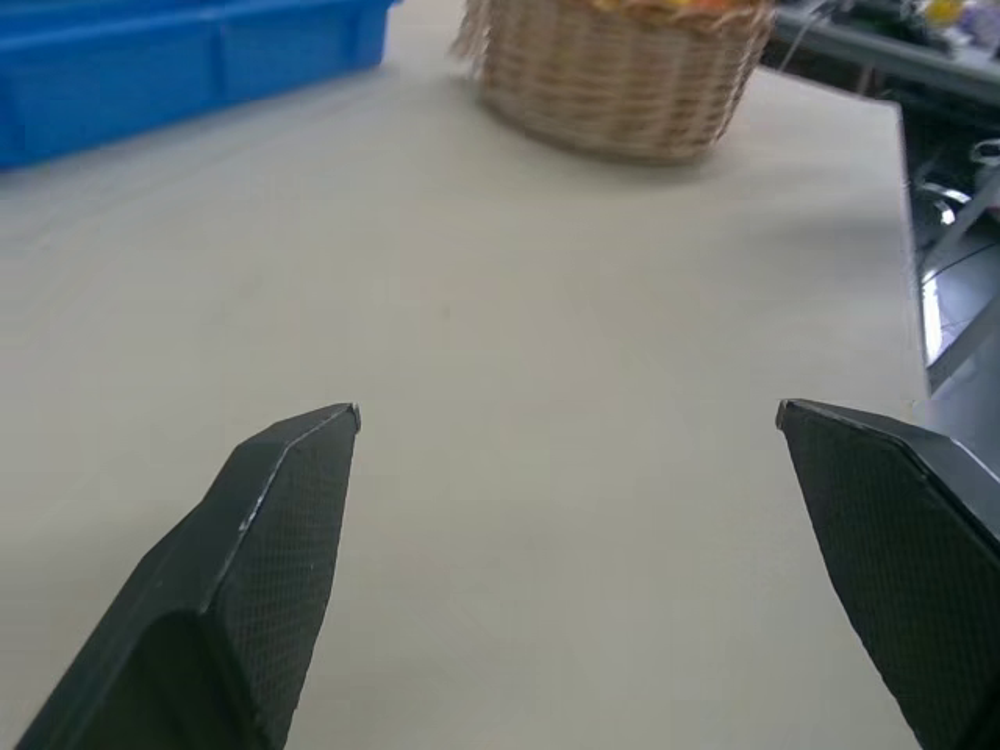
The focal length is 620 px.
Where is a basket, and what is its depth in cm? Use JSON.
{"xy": [641, 82], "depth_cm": 38.1}
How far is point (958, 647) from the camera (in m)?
0.063
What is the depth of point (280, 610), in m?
0.068
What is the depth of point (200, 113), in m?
0.351
